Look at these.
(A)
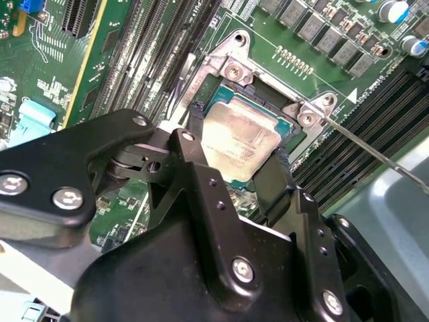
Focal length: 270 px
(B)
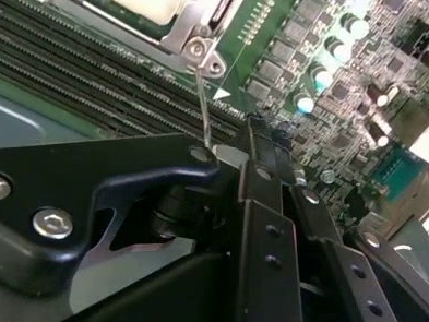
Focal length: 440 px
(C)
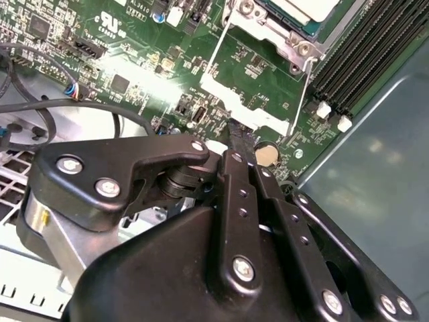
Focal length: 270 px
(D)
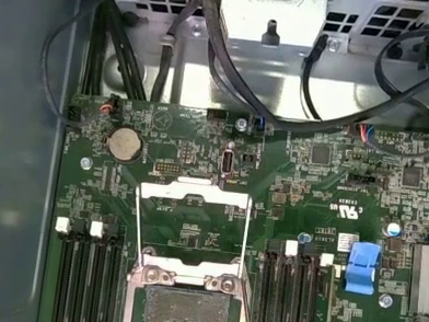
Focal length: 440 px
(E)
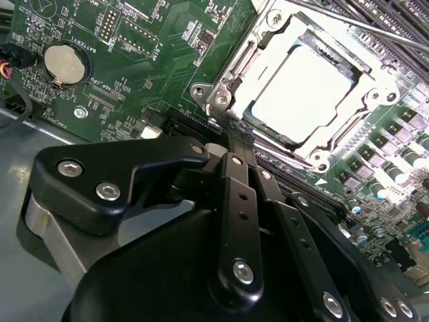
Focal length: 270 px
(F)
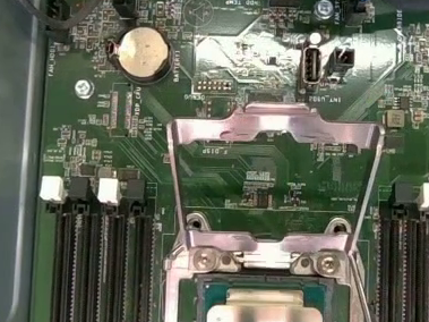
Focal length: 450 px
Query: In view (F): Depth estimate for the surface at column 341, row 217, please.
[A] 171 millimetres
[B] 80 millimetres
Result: A
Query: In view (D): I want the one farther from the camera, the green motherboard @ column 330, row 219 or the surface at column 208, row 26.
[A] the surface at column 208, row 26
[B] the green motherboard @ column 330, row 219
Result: B
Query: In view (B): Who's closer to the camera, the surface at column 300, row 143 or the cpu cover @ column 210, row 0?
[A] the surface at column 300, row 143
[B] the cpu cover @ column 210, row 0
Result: B
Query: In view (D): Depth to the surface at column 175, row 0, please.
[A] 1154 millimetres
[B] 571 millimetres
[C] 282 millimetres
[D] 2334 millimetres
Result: C
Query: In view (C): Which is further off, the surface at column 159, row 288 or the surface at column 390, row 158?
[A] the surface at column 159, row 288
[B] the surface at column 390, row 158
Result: B
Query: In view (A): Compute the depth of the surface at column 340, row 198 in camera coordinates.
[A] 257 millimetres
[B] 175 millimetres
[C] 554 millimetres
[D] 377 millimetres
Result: B
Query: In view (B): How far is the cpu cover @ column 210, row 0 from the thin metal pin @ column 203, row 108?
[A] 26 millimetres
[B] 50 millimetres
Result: B
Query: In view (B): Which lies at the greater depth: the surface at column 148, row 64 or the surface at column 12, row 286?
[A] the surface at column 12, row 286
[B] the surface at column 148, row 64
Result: B
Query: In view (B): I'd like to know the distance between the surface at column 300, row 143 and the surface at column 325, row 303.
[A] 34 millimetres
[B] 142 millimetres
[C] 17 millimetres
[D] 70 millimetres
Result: B
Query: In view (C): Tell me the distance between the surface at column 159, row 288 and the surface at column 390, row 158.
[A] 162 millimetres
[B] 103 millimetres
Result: A
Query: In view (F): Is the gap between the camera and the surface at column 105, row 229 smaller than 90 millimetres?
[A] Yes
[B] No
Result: B
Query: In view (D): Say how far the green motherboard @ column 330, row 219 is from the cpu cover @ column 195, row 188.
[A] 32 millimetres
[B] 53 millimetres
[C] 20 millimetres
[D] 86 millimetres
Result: D
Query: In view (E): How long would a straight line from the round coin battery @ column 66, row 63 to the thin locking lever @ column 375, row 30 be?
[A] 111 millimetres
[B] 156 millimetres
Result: B
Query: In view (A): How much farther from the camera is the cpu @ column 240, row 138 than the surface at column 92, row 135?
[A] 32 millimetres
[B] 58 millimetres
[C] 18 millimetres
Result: B
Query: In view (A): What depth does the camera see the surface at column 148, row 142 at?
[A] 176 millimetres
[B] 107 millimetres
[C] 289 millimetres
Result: B
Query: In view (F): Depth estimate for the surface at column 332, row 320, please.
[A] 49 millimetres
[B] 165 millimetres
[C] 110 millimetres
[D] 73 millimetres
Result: B
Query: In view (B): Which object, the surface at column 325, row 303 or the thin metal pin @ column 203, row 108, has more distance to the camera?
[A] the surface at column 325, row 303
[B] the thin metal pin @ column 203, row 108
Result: B
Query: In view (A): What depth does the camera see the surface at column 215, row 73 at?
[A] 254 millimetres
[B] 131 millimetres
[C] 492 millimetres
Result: B
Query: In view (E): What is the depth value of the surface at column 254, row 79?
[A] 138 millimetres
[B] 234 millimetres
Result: A
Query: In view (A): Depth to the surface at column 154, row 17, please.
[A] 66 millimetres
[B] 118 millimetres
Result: B
